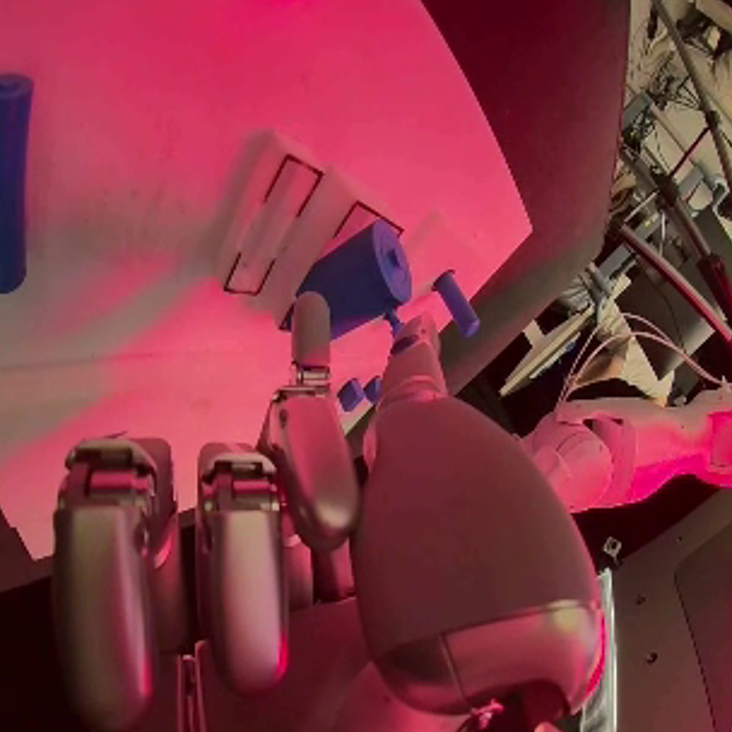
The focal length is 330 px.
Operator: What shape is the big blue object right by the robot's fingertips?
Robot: A cylinder
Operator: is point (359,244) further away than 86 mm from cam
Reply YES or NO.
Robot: YES
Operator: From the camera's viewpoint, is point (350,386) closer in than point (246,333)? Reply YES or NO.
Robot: NO
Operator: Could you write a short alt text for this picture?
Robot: A metallic robot hand reaches toward blue parts on a table bathed in pinkish-red light.
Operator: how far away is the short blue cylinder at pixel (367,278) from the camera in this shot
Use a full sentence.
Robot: The short blue cylinder at pixel (367,278) sits 128 mm from the camera.
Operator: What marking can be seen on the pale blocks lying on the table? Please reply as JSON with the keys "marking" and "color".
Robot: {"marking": "rectangular outline", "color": "dark"}
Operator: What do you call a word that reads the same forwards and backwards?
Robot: A palindrome
